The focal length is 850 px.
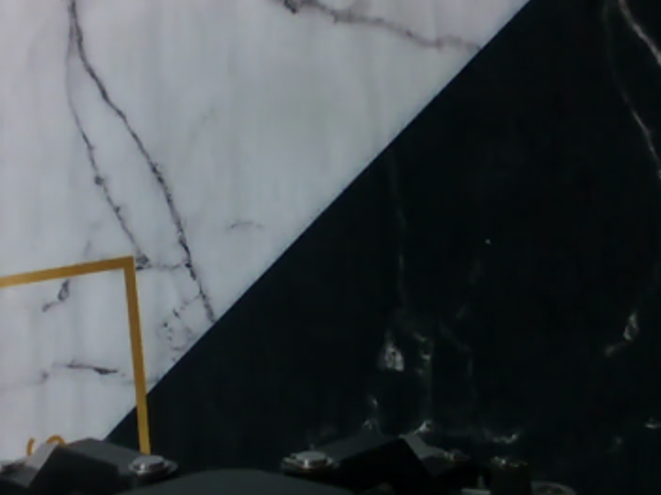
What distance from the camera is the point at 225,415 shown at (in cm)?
41.8

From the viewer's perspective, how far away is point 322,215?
1.373 feet

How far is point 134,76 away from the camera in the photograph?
0.41 m

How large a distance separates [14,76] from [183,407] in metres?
0.18

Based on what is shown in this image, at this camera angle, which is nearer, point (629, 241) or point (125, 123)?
point (125, 123)

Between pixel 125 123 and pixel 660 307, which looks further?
pixel 660 307

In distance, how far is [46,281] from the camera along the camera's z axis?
0.41 metres

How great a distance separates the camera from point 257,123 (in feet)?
1.36

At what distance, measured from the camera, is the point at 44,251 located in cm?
40.5

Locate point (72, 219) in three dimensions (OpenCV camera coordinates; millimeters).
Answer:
(-126, -14, 406)

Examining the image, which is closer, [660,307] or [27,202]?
[27,202]

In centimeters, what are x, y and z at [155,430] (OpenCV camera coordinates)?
(-8.6, 8.9, 41.5)

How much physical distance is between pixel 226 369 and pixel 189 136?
11.6 cm

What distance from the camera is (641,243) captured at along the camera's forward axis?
435mm

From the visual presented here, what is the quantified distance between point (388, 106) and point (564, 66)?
8.8 centimetres

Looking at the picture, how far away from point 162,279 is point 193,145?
0.221 ft

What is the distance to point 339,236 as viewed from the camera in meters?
0.42

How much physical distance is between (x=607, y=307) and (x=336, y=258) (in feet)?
0.44

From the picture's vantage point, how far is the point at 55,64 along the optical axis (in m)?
0.40

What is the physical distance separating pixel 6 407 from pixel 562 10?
13.15 inches

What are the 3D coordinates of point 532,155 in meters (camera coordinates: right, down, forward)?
(0.098, -0.046, 0.428)
